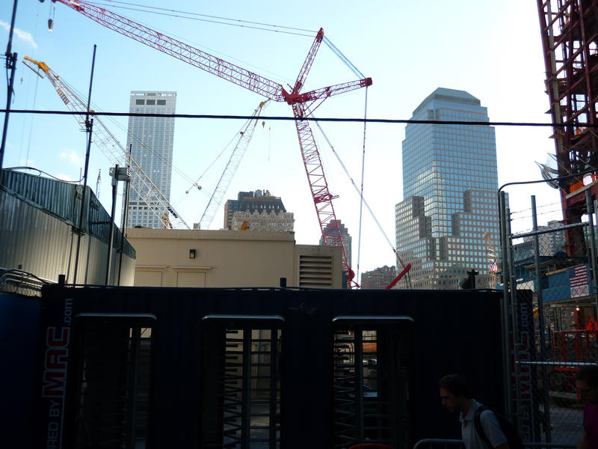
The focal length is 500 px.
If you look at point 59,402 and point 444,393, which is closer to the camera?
point 444,393

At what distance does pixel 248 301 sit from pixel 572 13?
39.7 metres

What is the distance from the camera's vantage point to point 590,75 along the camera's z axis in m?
35.4

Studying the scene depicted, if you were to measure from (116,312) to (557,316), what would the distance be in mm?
20914

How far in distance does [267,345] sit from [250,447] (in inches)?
223

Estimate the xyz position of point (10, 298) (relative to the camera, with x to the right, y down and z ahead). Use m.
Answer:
(-4.49, 1.16, 7.81)

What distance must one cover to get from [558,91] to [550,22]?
18.9 ft

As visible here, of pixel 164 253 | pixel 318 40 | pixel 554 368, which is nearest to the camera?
pixel 554 368

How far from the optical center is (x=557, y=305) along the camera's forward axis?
24.4m

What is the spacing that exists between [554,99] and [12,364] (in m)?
41.2

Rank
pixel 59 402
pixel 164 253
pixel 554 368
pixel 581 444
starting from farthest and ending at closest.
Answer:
pixel 164 253 > pixel 554 368 > pixel 59 402 > pixel 581 444

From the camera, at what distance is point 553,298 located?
2692cm

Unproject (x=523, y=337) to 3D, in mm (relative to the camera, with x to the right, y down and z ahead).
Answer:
(4012, 2009, 8969)

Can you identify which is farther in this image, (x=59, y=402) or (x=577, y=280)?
(x=577, y=280)

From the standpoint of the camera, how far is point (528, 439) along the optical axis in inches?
335

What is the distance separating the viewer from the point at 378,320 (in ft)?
28.9

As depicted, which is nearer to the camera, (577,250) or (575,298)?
(575,298)

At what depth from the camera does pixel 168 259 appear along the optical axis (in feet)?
71.2

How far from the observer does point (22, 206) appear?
8.96 metres

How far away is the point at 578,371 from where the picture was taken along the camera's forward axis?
4316 millimetres

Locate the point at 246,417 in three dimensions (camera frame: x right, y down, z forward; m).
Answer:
(-0.91, 3.32, 8.66)

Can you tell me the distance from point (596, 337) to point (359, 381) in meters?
3.80

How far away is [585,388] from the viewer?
417cm
